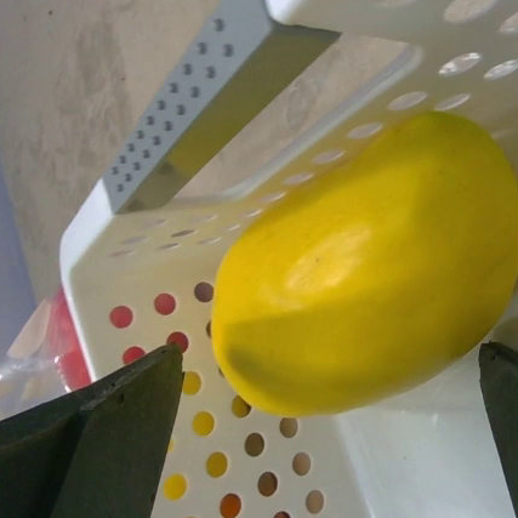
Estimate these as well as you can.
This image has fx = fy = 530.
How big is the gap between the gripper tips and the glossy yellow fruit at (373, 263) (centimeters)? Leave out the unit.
4.3
